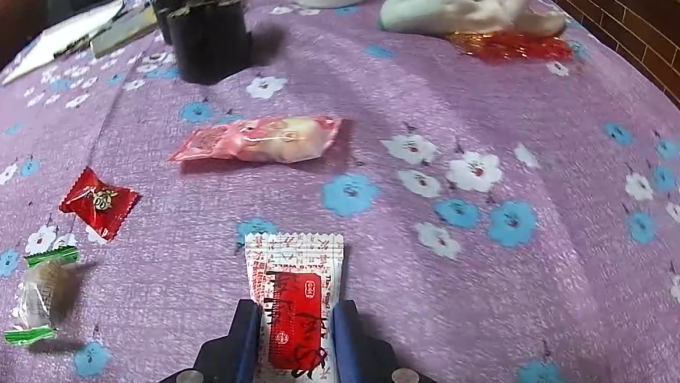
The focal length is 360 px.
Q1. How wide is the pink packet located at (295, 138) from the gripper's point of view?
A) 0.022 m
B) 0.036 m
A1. A

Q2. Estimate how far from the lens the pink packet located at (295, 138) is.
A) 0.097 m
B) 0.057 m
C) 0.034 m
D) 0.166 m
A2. D

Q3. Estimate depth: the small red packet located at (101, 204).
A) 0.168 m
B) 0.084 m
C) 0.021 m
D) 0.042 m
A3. A

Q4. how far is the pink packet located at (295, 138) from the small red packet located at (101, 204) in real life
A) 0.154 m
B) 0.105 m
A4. B

